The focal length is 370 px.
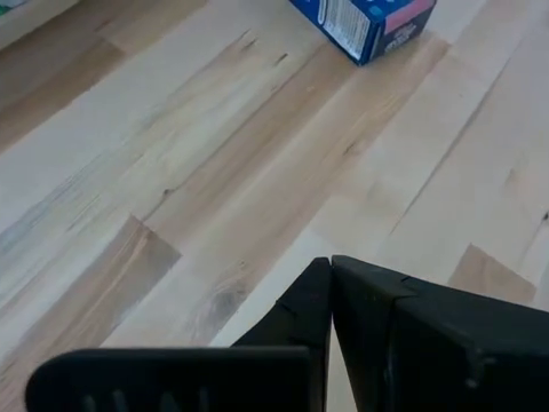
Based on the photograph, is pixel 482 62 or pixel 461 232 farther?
pixel 482 62

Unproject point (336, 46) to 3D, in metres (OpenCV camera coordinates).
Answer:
(0.048, -0.123, 0.283)

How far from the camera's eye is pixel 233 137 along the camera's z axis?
0.800ft

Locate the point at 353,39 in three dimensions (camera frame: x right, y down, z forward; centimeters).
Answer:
(5.7, -11.8, 26.0)

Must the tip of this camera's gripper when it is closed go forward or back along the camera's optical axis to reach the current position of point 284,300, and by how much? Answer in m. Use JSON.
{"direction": "back", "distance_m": 0.034}

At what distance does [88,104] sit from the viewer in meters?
0.246

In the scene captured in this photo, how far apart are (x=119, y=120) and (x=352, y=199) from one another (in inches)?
6.21

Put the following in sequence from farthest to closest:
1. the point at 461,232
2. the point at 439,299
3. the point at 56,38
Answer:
the point at 56,38 > the point at 461,232 > the point at 439,299

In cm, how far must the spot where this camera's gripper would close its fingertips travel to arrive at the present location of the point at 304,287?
3.0

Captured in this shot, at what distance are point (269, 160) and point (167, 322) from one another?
0.113 meters

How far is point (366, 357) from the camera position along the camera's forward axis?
0.067m

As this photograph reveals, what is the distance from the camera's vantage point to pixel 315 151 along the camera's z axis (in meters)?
0.244

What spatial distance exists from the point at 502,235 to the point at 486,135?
0.077 meters

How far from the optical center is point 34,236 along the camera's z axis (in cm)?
20.9

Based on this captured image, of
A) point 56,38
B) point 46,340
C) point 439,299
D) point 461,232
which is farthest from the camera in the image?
point 56,38

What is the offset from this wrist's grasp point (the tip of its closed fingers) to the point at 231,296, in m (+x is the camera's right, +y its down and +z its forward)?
(-0.039, 0.029, 0.093)

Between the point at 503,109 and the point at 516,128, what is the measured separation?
0.060ft

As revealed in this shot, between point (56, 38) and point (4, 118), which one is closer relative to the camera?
point (4, 118)

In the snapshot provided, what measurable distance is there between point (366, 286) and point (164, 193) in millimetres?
173

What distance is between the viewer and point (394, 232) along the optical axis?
0.224 meters

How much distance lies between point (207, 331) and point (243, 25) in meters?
0.224

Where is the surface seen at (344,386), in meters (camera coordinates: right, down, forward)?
(0.036, 0.093, 0.187)

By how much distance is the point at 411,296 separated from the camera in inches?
2.50

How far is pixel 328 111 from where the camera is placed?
0.259 meters

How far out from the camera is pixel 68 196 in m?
0.220

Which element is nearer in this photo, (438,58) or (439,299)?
(439,299)

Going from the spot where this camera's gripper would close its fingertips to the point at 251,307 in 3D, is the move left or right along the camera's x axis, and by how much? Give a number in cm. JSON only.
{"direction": "left", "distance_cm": 2.9}
